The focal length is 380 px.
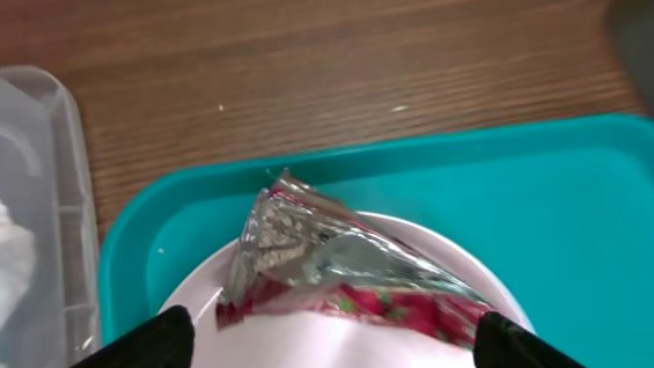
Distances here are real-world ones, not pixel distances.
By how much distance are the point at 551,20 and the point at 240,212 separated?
0.677 feet

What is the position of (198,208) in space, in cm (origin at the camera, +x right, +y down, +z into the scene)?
(-6.3, 1.2, 18.7)

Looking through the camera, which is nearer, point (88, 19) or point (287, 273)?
point (287, 273)

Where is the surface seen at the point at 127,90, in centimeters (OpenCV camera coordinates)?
(-10.2, -4.8, 19.6)

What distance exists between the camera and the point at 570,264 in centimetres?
19.1

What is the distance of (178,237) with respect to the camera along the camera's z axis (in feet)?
0.611

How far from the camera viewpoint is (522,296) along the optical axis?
0.614ft

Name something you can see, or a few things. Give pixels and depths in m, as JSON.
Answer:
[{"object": "crumpled red-and-silver wrapper", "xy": [335, 263], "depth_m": 0.152}, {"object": "white plate", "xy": [346, 350], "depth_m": 0.175}]

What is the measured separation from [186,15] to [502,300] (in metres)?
0.213

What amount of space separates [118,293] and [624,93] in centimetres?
28.5

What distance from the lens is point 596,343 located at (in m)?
0.185

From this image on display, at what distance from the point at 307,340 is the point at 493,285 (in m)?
0.089

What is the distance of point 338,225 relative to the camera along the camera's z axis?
0.510ft

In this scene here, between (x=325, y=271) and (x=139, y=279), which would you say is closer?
(x=325, y=271)

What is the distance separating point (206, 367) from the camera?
168 mm

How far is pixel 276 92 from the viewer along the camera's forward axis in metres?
0.200

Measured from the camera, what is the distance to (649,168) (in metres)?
0.198

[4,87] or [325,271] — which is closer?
[325,271]
